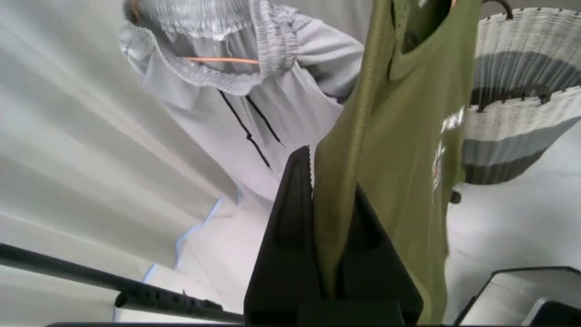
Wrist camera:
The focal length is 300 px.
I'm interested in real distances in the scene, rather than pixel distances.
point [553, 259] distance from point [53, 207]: 1551 mm
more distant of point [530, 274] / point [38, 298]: point [38, 298]
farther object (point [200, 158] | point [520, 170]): point [200, 158]
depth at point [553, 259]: 878 mm
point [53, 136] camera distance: 853 mm
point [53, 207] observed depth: 925 mm
